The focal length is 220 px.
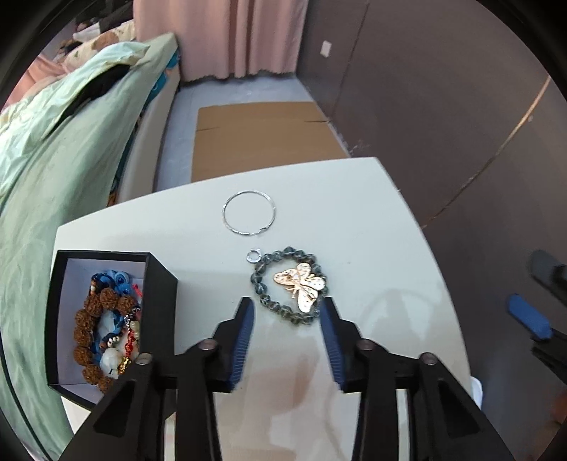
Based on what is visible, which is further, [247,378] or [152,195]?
[152,195]

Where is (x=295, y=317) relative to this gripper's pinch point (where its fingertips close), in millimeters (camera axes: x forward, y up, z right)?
(34, -21, 8)

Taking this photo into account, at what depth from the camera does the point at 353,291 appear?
18.2cm

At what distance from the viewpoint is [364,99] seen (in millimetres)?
680

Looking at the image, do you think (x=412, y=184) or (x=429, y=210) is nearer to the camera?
(x=429, y=210)

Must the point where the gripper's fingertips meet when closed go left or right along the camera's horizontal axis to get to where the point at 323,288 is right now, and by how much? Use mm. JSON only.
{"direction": "right", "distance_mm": 31}

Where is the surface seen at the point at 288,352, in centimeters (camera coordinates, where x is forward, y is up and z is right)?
(15.6, -8.3, 0.3)

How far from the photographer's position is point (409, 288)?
18.7 cm

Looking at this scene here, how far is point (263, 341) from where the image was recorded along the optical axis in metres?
0.158

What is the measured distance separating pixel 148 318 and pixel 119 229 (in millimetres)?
128

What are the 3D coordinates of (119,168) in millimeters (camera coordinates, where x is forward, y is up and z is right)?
(401, 194, -414)

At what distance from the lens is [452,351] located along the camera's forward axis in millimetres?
159

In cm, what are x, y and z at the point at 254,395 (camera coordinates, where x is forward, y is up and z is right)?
(13.8, -11.4, -2.3)

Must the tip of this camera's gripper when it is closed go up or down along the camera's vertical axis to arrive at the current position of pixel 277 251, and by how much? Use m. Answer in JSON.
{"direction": "up", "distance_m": 0.031}

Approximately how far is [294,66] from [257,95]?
0.422 metres

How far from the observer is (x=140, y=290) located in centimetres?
15.2

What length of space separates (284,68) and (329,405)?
1.681 metres

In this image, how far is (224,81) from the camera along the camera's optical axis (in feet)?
3.752

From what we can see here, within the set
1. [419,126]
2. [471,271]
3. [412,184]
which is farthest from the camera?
[412,184]

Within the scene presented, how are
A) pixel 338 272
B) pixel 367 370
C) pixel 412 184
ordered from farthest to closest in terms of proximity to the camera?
1. pixel 412 184
2. pixel 338 272
3. pixel 367 370

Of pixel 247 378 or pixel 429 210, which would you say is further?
pixel 429 210

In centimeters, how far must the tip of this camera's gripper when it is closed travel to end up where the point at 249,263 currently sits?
6.4

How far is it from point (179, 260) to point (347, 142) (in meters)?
0.947

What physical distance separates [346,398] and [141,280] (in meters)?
0.196

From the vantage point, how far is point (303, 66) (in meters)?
1.078

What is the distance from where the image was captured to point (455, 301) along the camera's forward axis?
18.29 inches

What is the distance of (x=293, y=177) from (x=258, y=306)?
0.139 metres
